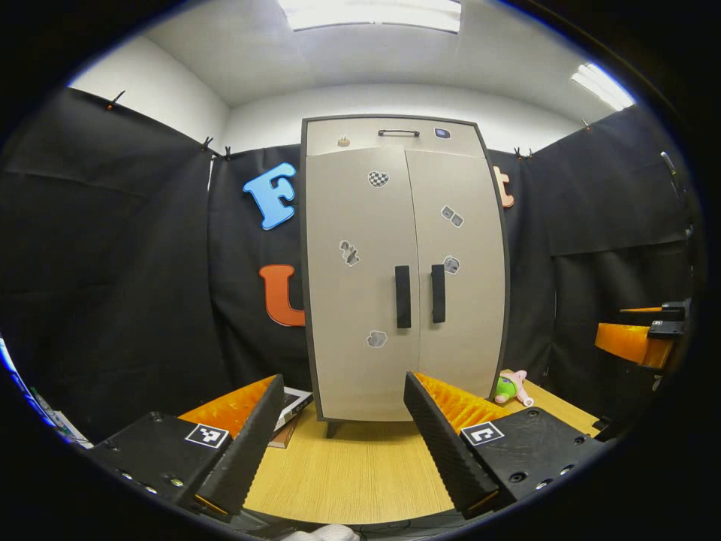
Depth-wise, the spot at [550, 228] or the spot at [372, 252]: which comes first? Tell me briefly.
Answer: The spot at [372, 252], it seems.
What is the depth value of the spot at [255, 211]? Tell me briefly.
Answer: It's about 1046 mm away.
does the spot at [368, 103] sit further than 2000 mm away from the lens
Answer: no
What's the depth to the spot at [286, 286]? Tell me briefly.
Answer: Around 1035 mm.
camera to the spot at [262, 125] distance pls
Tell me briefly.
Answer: Close to 1304 mm.
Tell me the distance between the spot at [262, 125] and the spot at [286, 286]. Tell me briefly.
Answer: They're about 1334 mm apart.
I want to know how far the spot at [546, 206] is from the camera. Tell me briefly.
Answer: 1070 mm, roughly.
